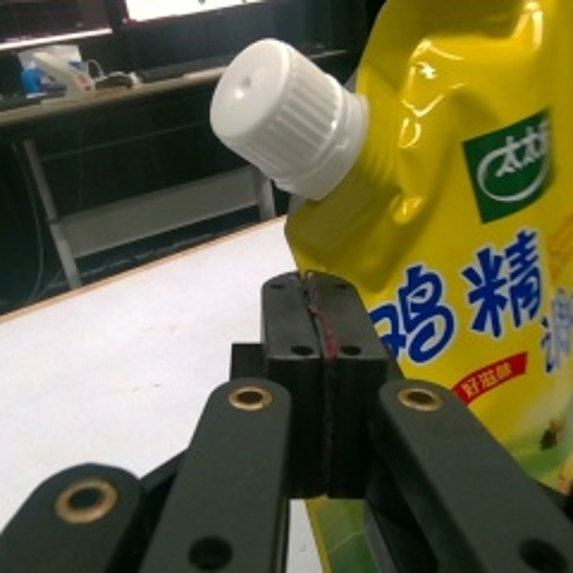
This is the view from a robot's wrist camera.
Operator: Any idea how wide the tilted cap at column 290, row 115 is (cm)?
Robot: 2.1 cm.
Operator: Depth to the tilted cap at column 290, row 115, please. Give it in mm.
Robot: 95 mm.
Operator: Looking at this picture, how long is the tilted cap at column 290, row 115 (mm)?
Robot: 33 mm.
